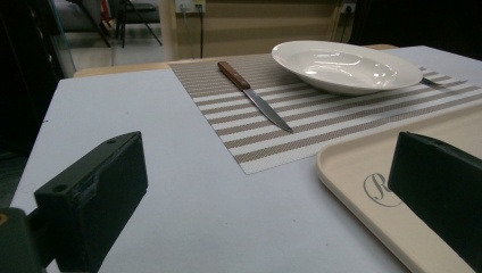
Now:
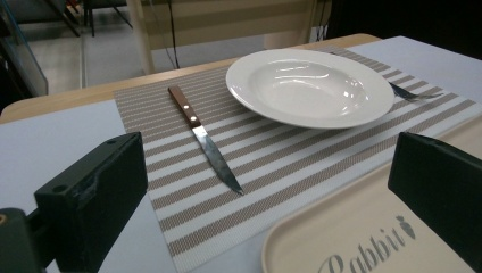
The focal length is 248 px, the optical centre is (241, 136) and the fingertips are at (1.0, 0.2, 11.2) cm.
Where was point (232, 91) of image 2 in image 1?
[278, 61]
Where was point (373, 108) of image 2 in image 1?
[403, 81]
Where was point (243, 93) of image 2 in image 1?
[287, 64]
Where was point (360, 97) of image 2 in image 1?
[390, 75]
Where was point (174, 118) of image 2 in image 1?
[225, 83]
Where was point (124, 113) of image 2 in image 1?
[181, 77]
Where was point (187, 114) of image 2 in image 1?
[238, 79]
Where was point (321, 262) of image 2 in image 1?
[365, 176]
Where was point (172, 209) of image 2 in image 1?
[233, 137]
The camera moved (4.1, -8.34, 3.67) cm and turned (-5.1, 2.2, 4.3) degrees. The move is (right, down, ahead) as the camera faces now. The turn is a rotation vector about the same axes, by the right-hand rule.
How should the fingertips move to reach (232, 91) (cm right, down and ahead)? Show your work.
In image 1: (278, 61)
Lens distortion: small
With the camera's turn undone = (278, 61) rotated by (5.1, -2.2, -4.3) degrees = (263, 34)
Disparity in y = 34 - 91 = -57 px
Pixels from centre = 34 - 136 = -102 px
Depth = (focal length * move down - pixels from centre * move ahead) / disparity = (248 * (-8.34) - (-102) * 3.67) / (-57) = (-2068.32 - (-374.34)) / (-57) = -1693.98 / (-57) = 29.7 cm
Right of the camera = (x - centre x) * depth / focal length = (232 - 241) * 29.7 / 248 = -1.1 cm
Down from the camera = (y - centre y) * depth / focal length = (91 - 136) * 29.7 / 248 = -5.4 cm
From the fingertips = (right, down, depth) - fingertips = (-1.1, -5.4, 29.7) - (1.0, 0.2, 11.2) = (-2.1, -5.6, 18.5) cm
Is that point where the fingertips would close? no
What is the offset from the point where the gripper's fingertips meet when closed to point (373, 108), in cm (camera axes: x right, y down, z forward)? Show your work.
In image 1: (403, 81)
Lens distortion: small
With the camera's turn undone = (403, 81) rotated by (5.1, -2.2, -4.3) degrees = (388, 47)
Disparity in y = 47 - 108 = -61 px
Pixels from centre = 47 - 136 = -89 px
Depth = (focal length * move down - pixels from centre * move ahead) / disparity = (248 * (-8.34) - (-89) * 3.67) / (-61) = (-2068.32 - (-326.63)) / (-61) = -1741.69 / (-61) = 28.6 cm
Right of the camera ≈ 15.5 cm
Down from the camera ≈ -3.2 cm
From the fingertips = (right, down, depth) - fingertips = (15.5, -3.2, 28.6) - (1.0, 0.2, 11.2) = (14.5, -3.4, 17.4) cm
Is that point where the fingertips would close? no
